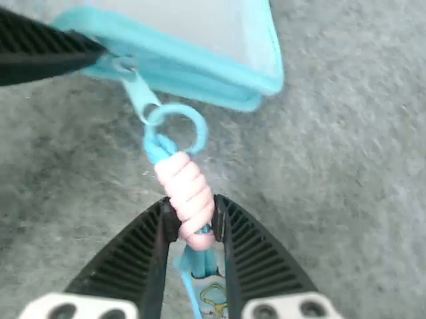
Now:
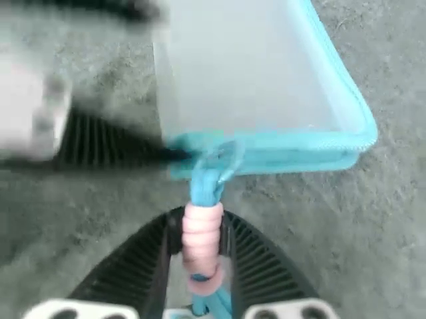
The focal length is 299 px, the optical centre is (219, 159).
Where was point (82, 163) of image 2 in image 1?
on the gripper
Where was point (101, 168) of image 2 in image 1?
on the gripper
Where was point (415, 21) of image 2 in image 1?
out of view
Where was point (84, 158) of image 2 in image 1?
on the gripper
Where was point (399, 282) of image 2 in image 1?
[374, 240]
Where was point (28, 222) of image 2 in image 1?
out of view
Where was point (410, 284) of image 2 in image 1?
[386, 241]
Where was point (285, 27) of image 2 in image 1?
out of view
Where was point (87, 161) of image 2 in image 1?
on the gripper
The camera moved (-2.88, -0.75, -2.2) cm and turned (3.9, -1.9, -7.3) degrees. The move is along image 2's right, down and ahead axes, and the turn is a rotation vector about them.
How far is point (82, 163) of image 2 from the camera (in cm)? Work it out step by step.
Same point in image 1: it moves with the camera, so can't triangulate
Depth by eye ≈ 9.7 cm
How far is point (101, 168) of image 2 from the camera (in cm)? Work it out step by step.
Same point in image 1: it moves with the camera, so can't triangulate
Depth by eye ≈ 10.2 cm
